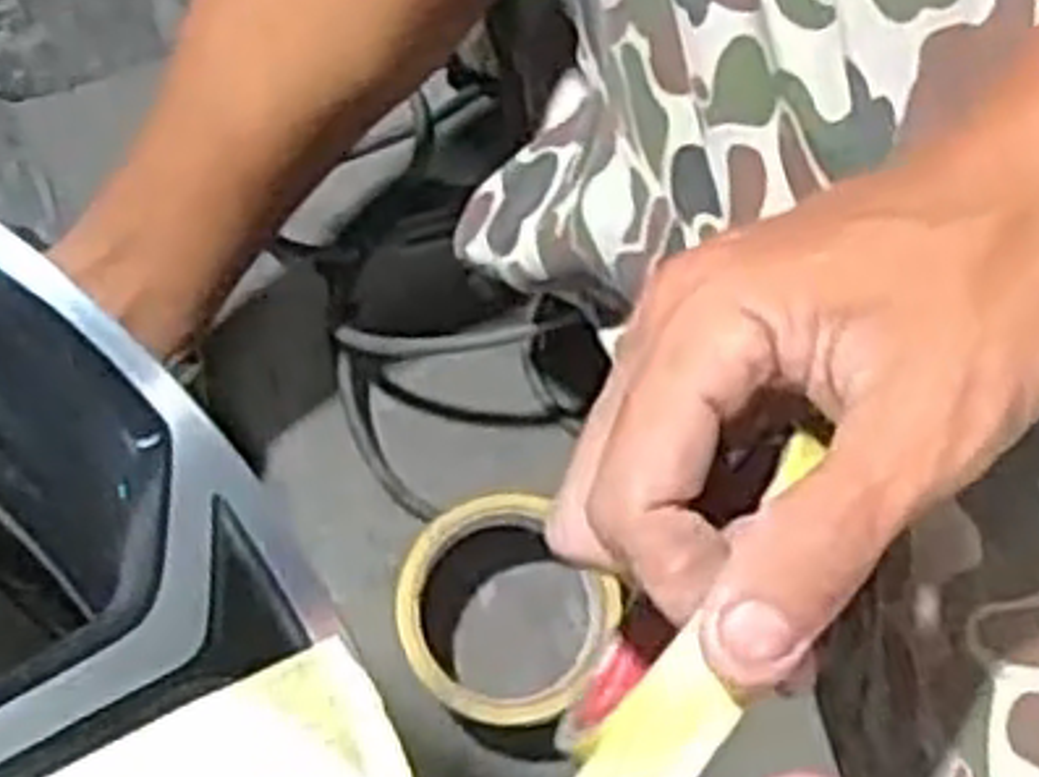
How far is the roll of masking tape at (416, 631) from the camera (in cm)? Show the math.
Opposite edges: (507, 492), (507, 728)
True span ≈ 10.2 cm
Span in pixels = 728 - 492 = 236 px
Focal length ≈ 1520 px
Distance from the camera = focal length · true span / span in pixels = 1520 · 10.2 / 236 = 65.7 cm
